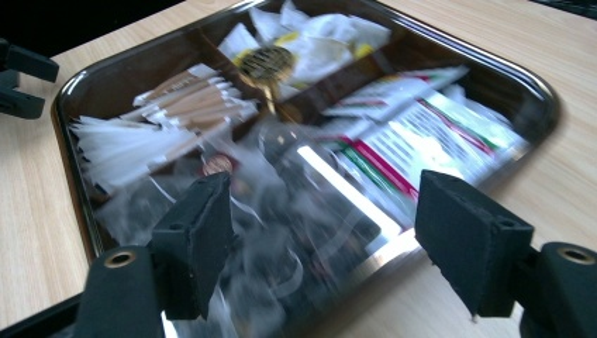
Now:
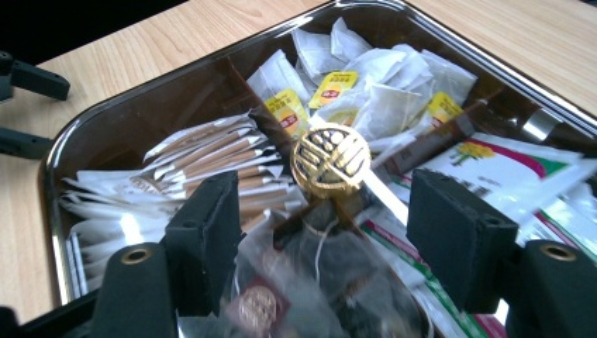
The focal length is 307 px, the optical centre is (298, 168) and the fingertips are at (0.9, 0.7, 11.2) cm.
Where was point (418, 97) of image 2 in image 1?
[345, 45]
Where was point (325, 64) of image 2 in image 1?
[276, 31]
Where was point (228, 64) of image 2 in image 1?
[200, 34]
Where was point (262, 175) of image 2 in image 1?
[225, 101]
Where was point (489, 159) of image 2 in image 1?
[396, 81]
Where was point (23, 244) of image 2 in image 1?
[33, 187]
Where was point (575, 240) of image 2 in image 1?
[447, 116]
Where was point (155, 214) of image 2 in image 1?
[143, 129]
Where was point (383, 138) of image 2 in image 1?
[317, 70]
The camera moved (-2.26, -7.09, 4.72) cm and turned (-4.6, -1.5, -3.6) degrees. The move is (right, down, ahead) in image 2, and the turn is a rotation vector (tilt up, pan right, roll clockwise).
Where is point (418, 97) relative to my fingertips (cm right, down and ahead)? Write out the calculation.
Same point in image 1: (345, 45)
Lens distortion: small
Without the rotation = (345, 45) rotated by (4.6, 1.5, 3.6) degrees = (364, 18)
Disparity in y = 18 − 97 = -79 px
Pixels from centre = 18 − 168 = -150 px
Depth = (focal length × move down − pixels from centre × move ahead) / disparity = (307 × (-7.09) − (-150) × 4.72) / (-79) = (-2176.63 − (-708)) / (-79) = -1468.63 / (-79) = 18.6 cm
Right of the camera = (x − centre x) × depth / focal length = (418 − 298) × 18.6 / 307 = 7.3 cm
Down from the camera = (y − centre y) × depth / focal length = (97 − 168) × 18.6 / 307 = -4.3 cm
Offset = (right, down, depth) − fingertips = (7.3, -4.3, 18.6) − (0.9, 0.7, 11.2) = (6.4, -5.0, 7.4) cm
Between the fingers? no
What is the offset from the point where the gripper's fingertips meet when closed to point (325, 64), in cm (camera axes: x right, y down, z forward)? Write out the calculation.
Same point in image 1: (276, 31)
Lens distortion: small
Without the rotation = (276, 31) rotated by (4.6, 1.5, 3.6) degrees = (293, 0)
Disparity in y = 0 − 64 = -64 px
Pixels from centre = 0 − 168 = -168 px
Depth = (focal length × move down − pixels from centre × move ahead) / disparity = (307 × (-7.09) − (-168) × 4.72) / (-64) = (-2176.63 − (-792.96)) / (-64) = -1383.67 / (-64) = 21.6 cm
Right of the camera = (x − centre x) × depth / focal length = (325 − 298) × 21.6 / 307 = 1.9 cm
Down from the camera = (y − centre y) × depth / focal length = (64 − 168) × 21.6 / 307 = -7.3 cm
Offset = (right, down, depth) − fingertips = (1.9, -7.3, 21.6) − (0.9, 0.7, 11.2) = (1.0, -8.0, 10.4) cm
Between the fingers? no
